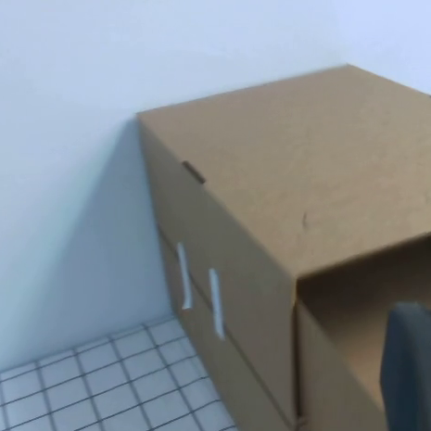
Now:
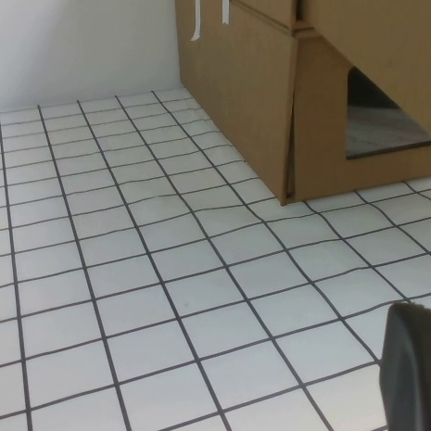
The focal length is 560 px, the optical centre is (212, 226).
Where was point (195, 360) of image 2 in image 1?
out of view
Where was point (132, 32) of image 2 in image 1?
[124, 287]
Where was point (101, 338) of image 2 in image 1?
out of view
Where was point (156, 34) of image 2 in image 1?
[147, 283]
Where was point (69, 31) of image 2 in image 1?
[63, 300]
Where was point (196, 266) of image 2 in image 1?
out of view
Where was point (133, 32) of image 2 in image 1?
[125, 287]
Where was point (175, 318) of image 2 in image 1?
out of view
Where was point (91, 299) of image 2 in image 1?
out of view
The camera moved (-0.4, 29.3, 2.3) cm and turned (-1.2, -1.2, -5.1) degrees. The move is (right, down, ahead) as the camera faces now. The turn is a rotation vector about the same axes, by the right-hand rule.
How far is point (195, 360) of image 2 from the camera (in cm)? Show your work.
Same point in image 1: out of view, so can't triangulate
Estimated depth ≈ 34.1 cm
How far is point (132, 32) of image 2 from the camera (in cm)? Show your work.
Same point in image 1: (124, 287)
Lens distortion: small
With the camera's turn undone = (124, 287) rotated by (1.2, 1.2, 5.1) degrees = (132, 268)
Parallax in y = 268 − 32 = 236 px
Pixels from centre = 268 − 226 = 42 px
Depth = (focal length × move down − pixels from centre × move ahead) / parallax = (560 × 29.3 − 42 × 2.3) / 236 = (16408 − 96.6) / 236 = 16311.4 / 236 = 69.1 cm
